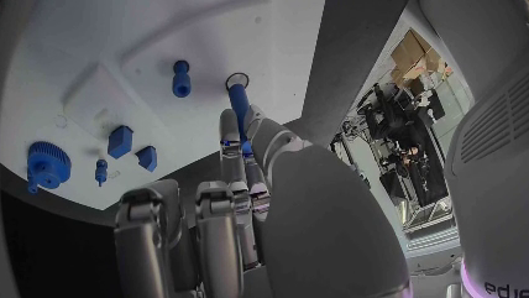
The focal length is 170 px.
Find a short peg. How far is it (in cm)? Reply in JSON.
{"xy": [182, 77], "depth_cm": 9.4}
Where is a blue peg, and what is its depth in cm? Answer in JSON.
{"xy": [240, 103], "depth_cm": 13.4}
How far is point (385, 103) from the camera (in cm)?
225.8
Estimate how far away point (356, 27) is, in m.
0.15
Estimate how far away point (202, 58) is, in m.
0.11
